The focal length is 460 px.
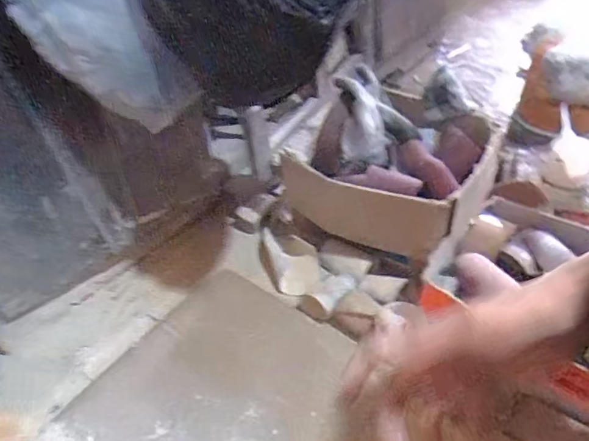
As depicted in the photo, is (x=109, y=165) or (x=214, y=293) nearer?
(x=109, y=165)

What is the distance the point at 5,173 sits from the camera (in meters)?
0.52

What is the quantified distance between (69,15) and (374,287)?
508 mm

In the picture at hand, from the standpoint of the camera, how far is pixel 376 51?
45.81 inches

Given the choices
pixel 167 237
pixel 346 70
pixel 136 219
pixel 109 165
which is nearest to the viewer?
pixel 109 165

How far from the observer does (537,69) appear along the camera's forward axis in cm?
95.5

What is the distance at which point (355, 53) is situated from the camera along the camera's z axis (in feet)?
3.54

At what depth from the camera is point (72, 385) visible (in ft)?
1.96

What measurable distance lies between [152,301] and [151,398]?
0.525 feet

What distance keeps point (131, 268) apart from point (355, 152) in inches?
15.59

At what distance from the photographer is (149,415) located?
556 mm

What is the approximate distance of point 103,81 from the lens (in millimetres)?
486

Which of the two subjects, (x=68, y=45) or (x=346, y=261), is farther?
(x=346, y=261)

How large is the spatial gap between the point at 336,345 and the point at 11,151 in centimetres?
46.1

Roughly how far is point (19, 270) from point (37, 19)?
31.3 centimetres

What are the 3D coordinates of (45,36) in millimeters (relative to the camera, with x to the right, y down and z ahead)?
(-250, -185, 456)

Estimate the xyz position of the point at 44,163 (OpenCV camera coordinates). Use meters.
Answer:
(-0.297, -0.068, 0.542)

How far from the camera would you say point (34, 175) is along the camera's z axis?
1.775 feet

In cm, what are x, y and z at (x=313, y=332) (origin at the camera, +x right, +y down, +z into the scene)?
(2.7, 15.7, 63.5)

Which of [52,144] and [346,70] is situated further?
[346,70]

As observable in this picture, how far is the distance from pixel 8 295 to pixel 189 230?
28.4 cm

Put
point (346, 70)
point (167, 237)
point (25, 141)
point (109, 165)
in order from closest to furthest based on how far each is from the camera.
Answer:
1. point (25, 141)
2. point (109, 165)
3. point (167, 237)
4. point (346, 70)

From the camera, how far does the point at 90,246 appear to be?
2.101 feet
